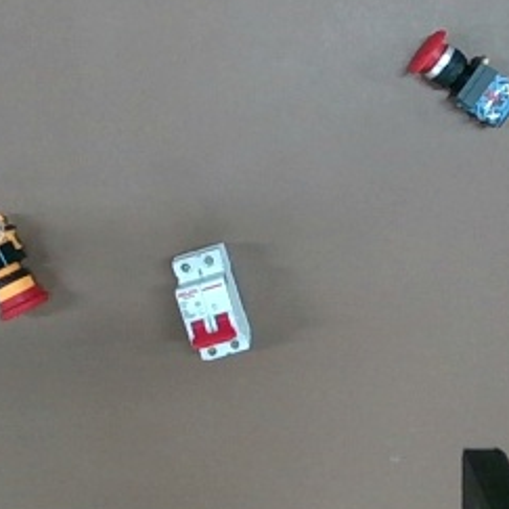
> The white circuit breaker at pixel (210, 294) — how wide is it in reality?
Approximately 42mm
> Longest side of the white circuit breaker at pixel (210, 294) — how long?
Approximately 76mm
